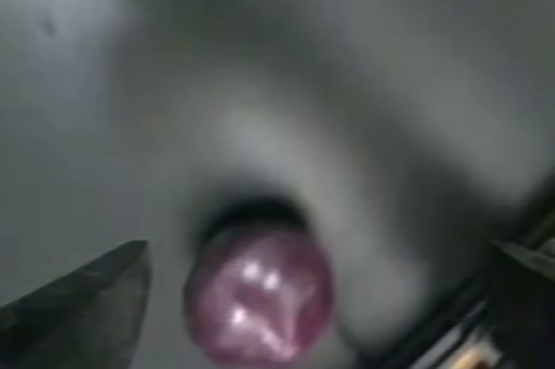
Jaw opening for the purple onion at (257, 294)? approximately 6cm
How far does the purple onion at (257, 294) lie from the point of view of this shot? approximately 20cm
